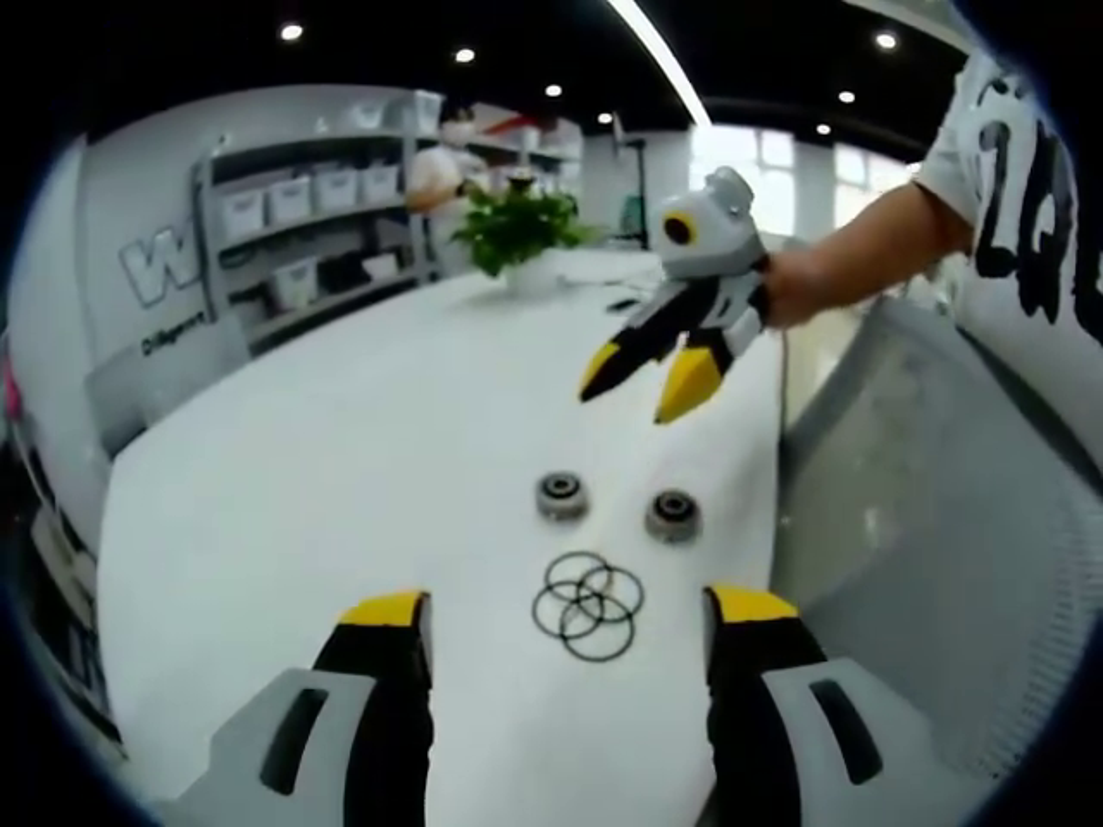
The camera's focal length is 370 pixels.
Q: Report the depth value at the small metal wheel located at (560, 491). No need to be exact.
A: About 27 centimeters
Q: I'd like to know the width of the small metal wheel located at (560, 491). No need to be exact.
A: About 4 centimeters
